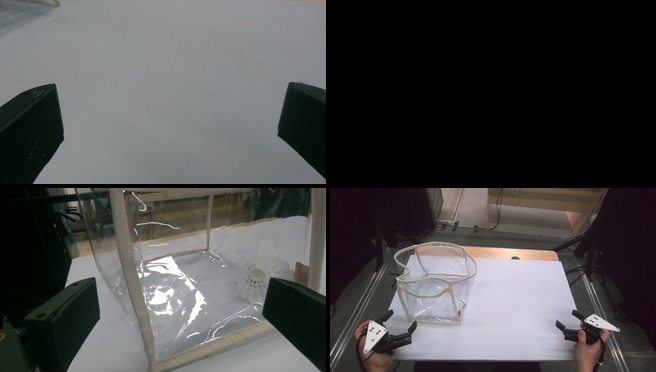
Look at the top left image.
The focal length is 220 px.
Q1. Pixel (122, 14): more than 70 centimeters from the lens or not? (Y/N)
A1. N

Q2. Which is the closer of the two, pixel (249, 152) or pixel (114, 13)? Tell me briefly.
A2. Pixel (249, 152), by the look of it.

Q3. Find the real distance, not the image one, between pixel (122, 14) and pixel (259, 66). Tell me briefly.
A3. That's roughly 25.1 centimeters.

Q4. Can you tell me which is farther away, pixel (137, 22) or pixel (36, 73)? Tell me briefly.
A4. Pixel (137, 22) is further away.

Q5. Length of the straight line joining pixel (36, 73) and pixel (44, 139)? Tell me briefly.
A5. Best guess: 23.6 centimeters.

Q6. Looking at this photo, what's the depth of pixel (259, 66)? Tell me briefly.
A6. Roughly 24.2 centimeters from the viewpoint.

